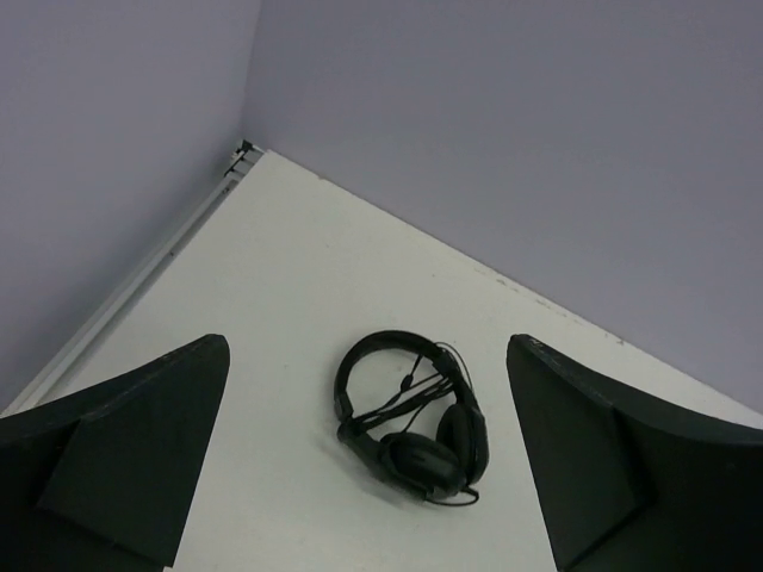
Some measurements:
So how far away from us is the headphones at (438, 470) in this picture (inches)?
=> 18.3 inches.
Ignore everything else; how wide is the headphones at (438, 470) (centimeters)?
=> 17.2 centimeters.
